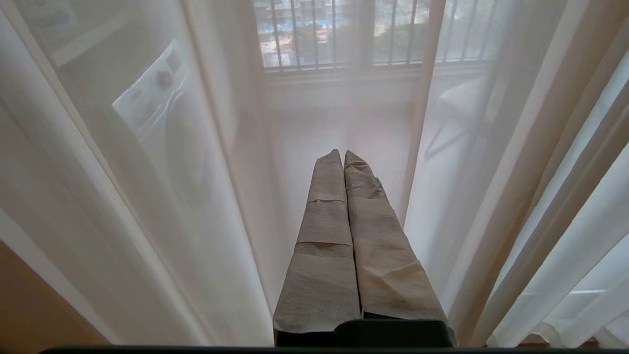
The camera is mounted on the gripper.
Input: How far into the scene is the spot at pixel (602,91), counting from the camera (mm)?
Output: 389 mm
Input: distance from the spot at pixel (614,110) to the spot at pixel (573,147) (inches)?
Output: 2.4 in
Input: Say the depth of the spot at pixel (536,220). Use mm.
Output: 529 mm
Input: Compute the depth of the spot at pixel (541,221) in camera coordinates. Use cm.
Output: 52.6 cm
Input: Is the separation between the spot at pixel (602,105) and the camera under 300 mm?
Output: No
